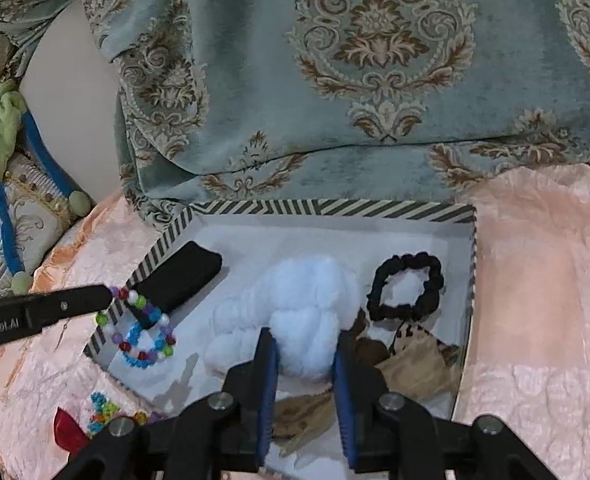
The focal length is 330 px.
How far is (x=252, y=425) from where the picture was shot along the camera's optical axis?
2.80 inches

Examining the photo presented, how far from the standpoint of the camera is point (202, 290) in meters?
0.327

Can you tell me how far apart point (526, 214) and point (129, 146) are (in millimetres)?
580

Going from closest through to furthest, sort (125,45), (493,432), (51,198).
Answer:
1. (493,432)
2. (125,45)
3. (51,198)

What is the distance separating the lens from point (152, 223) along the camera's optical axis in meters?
0.477

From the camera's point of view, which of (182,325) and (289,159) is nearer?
(182,325)

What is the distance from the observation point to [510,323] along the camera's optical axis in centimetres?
18.9

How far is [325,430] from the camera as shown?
0.567ft

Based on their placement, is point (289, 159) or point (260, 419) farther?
point (289, 159)

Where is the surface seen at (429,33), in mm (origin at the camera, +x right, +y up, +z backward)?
(137, 215, -265)

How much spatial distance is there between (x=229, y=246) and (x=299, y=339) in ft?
0.864

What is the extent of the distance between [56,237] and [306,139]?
0.749 metres

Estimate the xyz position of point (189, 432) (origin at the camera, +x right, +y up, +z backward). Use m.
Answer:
(-0.025, -0.045, -0.064)

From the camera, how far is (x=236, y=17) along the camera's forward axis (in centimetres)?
33.5

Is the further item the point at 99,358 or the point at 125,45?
the point at 125,45

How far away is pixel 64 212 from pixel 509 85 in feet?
3.238

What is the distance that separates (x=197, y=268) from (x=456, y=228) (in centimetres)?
24.8

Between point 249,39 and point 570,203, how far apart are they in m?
0.394

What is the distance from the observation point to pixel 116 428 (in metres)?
0.063

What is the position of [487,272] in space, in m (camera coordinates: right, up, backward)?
(0.153, -0.024, -0.226)

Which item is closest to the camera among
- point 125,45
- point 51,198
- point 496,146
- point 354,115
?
point 496,146

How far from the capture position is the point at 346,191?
34.0 cm

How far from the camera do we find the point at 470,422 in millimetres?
156
